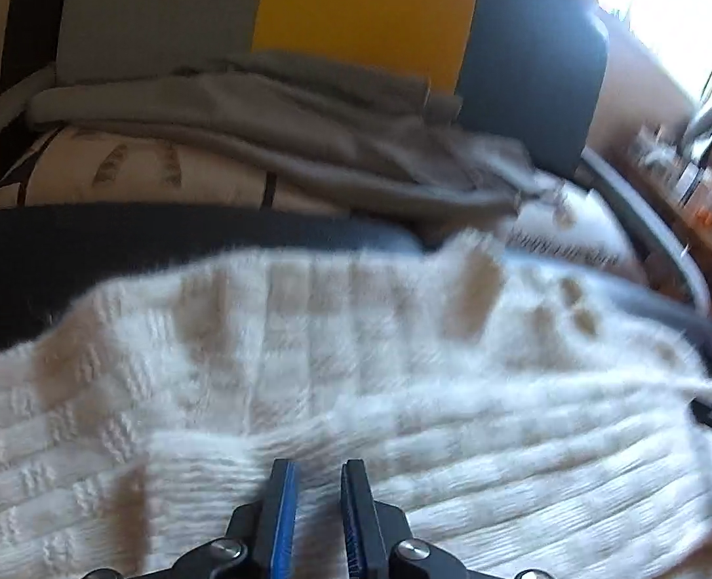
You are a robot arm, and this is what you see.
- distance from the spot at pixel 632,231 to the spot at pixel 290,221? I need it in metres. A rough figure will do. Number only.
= 0.78
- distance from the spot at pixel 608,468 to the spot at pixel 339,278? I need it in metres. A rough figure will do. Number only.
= 0.16
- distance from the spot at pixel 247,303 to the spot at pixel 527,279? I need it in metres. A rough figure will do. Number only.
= 0.18
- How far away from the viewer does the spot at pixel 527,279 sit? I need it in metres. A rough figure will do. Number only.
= 0.25
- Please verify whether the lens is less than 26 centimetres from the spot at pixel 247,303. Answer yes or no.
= Yes
